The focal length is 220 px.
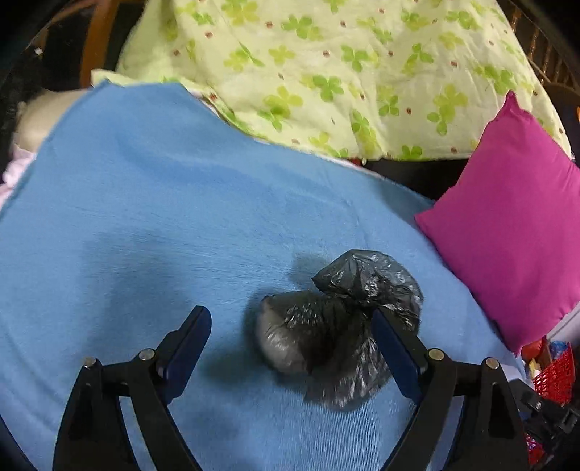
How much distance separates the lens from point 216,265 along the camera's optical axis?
176 millimetres

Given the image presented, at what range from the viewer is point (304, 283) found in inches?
7.59

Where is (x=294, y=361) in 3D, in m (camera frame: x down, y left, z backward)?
(0.069, -0.003, -0.124)

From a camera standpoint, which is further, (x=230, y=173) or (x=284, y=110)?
(x=284, y=110)

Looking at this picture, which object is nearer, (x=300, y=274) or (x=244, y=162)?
(x=300, y=274)

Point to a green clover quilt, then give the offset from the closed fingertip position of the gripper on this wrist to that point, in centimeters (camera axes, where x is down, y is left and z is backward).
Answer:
(326, 73), offset (-55.2, -11.0, -36.9)

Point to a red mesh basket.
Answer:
(555, 377)

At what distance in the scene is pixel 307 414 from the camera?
0.386ft

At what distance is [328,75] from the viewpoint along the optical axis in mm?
503

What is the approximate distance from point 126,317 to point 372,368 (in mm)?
164

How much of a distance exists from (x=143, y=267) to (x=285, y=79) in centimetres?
59.0

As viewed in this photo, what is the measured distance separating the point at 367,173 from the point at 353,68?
372mm

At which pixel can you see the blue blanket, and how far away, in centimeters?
(145, 217), 18.0 centimeters

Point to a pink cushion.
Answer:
[515,225]

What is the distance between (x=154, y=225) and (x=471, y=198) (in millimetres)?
441

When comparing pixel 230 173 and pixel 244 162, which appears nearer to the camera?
pixel 230 173

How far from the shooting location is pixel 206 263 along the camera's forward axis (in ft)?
0.569

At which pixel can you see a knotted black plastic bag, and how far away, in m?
[337, 326], 0.131 m

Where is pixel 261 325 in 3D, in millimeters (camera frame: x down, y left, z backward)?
(50, 18, -135)

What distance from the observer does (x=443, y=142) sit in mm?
443

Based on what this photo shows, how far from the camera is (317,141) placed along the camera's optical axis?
1.750 ft

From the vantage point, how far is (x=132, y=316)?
122mm
